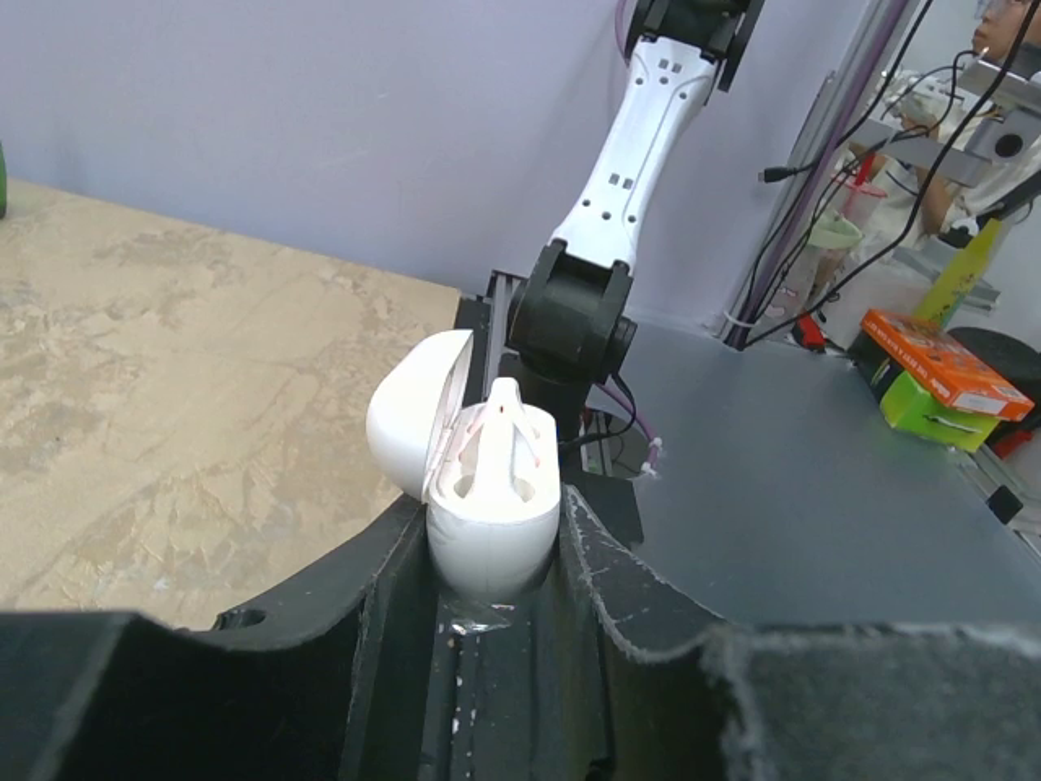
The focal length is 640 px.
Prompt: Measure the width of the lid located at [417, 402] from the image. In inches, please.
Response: 0.6 in

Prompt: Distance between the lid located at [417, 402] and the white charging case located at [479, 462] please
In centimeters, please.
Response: 1.6 cm

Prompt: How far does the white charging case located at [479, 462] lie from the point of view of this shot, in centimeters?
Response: 11.7 cm

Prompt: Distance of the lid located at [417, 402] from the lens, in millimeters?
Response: 114 mm

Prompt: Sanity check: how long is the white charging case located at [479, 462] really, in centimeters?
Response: 5.3 cm

